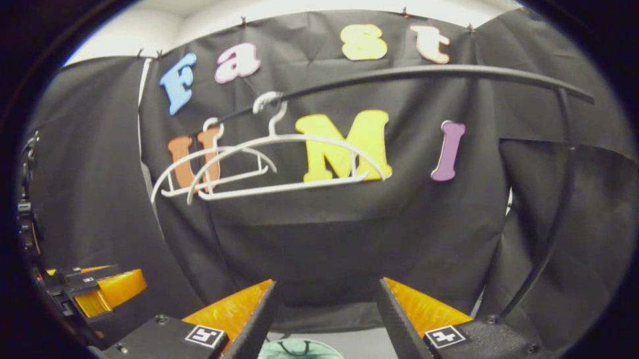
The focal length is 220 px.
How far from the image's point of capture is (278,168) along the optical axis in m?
0.78

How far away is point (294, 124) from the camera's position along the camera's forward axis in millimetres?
726

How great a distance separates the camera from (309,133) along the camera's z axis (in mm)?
713

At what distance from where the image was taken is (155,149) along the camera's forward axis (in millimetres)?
785

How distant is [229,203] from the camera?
2.735ft

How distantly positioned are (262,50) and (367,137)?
581 mm

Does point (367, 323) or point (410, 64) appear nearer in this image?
point (410, 64)

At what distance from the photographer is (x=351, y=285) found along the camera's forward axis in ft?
3.04

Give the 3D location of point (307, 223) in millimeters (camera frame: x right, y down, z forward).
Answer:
(-50, 198, 826)

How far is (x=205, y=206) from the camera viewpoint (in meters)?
0.88

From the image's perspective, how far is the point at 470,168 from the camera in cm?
71.8

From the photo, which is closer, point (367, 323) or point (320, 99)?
point (320, 99)

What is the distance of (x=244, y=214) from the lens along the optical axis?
0.84m

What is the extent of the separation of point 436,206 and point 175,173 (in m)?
1.19

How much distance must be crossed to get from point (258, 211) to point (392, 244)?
59.5cm

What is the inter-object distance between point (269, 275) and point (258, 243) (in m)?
0.23

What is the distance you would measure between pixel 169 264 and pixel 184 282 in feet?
0.47

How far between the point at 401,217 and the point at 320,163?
16.34 inches

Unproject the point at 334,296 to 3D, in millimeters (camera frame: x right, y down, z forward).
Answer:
(79, 711, 966)

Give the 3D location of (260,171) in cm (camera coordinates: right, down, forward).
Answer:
(-22.6, -3.9, 78.1)
